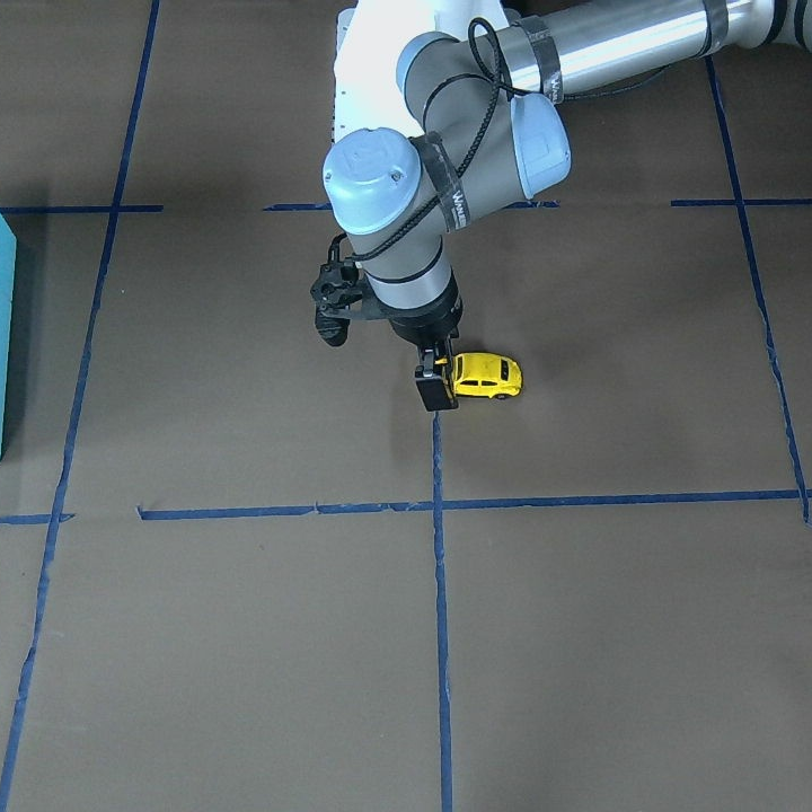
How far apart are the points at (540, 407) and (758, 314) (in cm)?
30.1
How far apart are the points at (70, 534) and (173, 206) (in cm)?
41.9
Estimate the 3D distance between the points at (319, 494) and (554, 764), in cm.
35.8
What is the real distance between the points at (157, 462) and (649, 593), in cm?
54.2
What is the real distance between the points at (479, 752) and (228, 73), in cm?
92.6
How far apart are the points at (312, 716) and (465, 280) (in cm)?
51.7
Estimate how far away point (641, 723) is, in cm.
75.3
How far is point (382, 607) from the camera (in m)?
0.786
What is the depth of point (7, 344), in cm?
87.4
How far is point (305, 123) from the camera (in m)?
1.036
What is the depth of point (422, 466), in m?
0.851
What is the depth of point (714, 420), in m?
0.887
